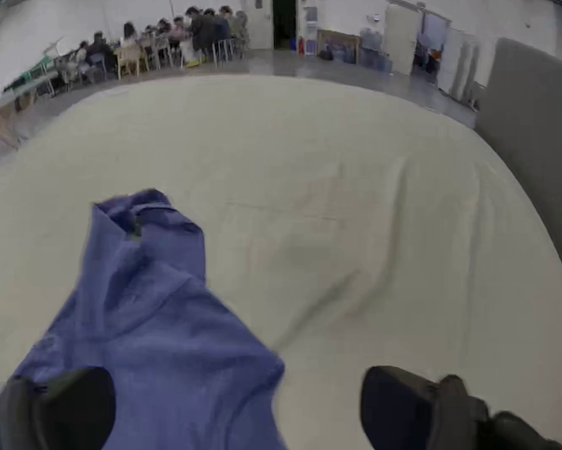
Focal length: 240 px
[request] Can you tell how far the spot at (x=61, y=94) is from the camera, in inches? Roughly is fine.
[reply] 168 in
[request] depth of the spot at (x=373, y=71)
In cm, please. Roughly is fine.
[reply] 478 cm
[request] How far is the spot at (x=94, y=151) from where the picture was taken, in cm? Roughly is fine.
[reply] 44 cm
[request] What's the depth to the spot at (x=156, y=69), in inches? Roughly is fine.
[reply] 159 in
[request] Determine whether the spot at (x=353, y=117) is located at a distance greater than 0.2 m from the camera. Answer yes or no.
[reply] Yes
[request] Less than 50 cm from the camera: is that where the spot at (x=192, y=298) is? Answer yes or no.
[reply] Yes
